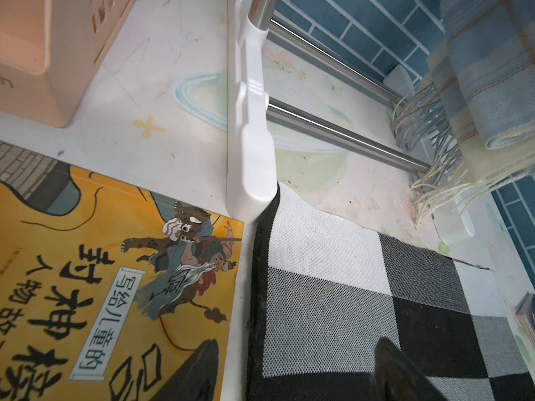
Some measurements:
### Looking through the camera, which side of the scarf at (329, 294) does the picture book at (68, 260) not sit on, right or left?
Right.

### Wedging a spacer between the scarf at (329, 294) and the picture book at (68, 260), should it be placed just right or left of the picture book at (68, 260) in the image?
Right.

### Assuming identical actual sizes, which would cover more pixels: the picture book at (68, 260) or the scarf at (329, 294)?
The picture book.

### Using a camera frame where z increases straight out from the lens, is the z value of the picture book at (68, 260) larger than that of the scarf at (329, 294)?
No.

